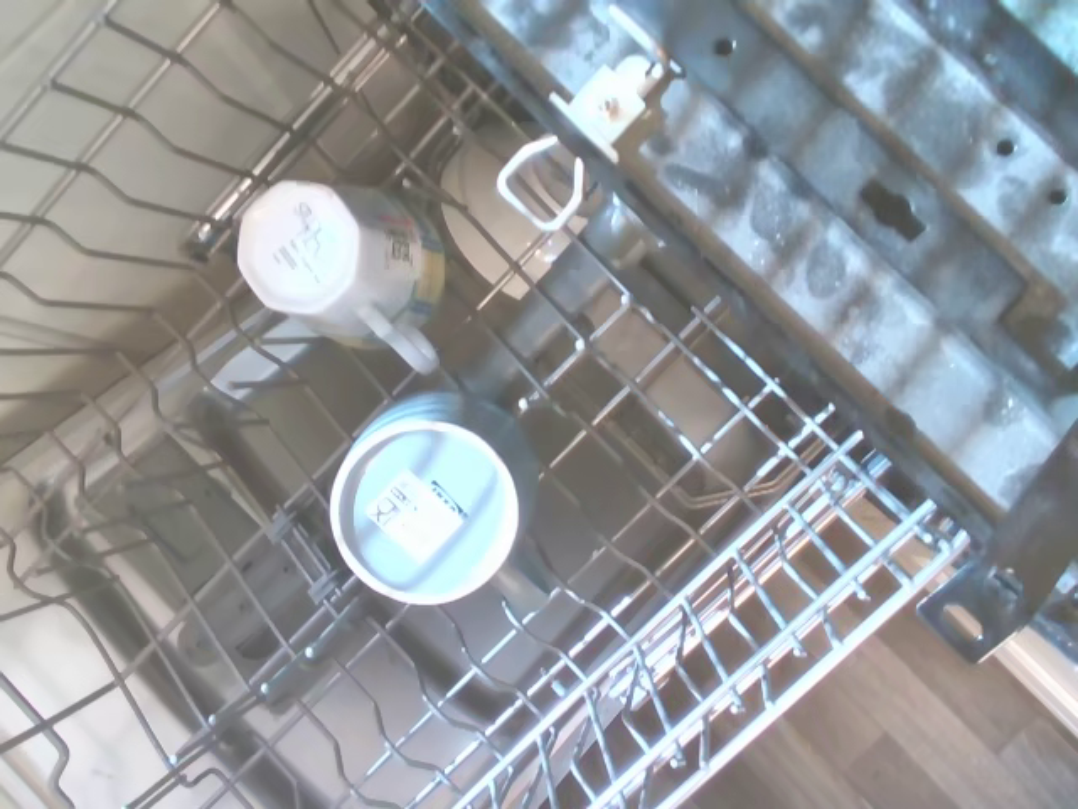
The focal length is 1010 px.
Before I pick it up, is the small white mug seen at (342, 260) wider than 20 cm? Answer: no
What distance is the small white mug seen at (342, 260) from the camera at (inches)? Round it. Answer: about 17 in
